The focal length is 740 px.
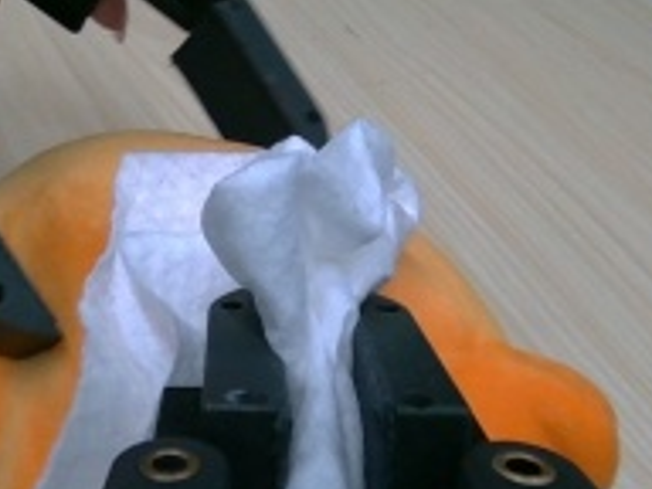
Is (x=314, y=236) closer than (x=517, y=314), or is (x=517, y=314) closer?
(x=314, y=236)

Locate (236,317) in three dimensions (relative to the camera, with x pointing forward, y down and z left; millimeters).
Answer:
(93, 9, 12)

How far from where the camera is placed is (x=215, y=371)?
79 millimetres

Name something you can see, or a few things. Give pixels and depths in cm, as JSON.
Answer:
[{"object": "crumpled white wipe", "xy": [317, 225], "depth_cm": 10.0}]

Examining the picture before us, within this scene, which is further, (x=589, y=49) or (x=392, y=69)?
(x=589, y=49)

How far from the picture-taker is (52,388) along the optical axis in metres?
0.095

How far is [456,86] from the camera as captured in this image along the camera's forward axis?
0.392 metres

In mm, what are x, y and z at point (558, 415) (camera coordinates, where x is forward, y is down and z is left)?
(97, 22, -29)

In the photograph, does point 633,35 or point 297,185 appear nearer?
point 297,185

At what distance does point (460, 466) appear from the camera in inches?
2.77

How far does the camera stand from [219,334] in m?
0.087

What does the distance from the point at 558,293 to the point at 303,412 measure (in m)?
0.238

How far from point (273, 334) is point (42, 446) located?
0.111ft

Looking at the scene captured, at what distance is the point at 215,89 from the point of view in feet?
0.535

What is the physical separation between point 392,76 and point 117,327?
30.4 centimetres

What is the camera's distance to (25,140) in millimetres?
283

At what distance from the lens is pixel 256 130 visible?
16.0 centimetres
